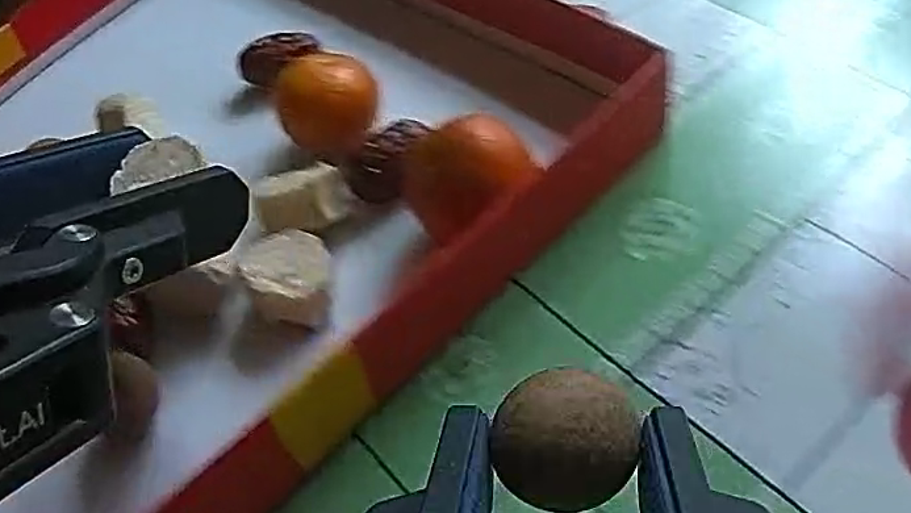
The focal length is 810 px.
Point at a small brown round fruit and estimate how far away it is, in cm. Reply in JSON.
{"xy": [568, 425], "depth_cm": 11.5}
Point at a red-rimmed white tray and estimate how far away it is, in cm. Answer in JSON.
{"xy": [539, 70], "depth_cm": 26.9}
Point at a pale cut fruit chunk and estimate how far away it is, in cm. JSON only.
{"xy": [283, 271], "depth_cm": 20.2}
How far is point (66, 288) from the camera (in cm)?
11.3
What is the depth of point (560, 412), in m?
0.116
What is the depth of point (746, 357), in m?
0.194
